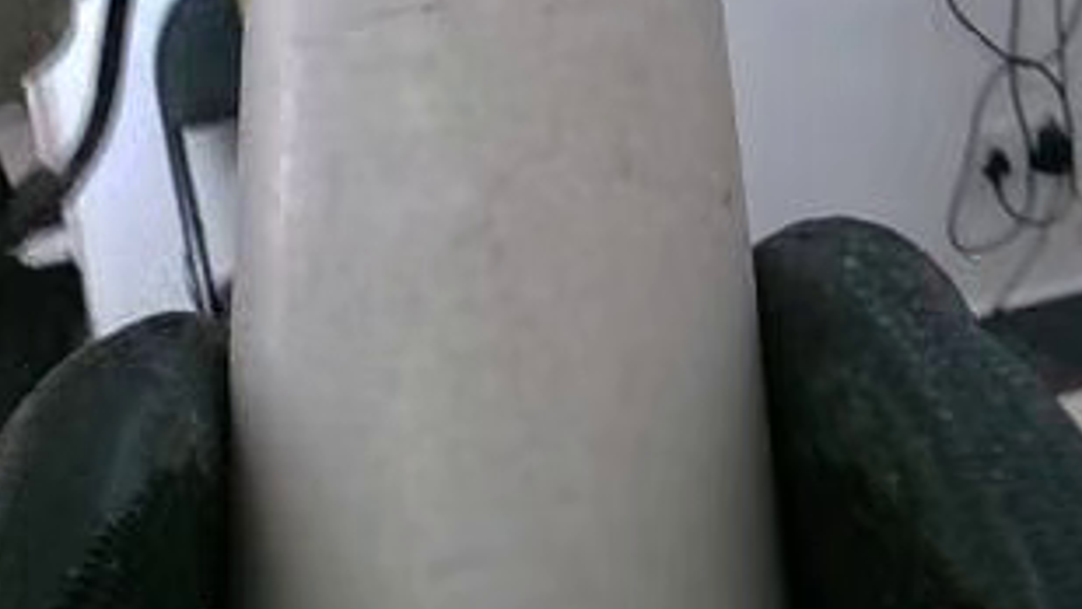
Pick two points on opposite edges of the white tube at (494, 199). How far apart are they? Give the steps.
Physical size ≈ 3.0 cm
Endpoints: (246, 199), (740, 199)
Apparent size = 740 - 246 = 494 px
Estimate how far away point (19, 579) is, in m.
0.07
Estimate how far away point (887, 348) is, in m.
0.07
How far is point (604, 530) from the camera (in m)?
0.07
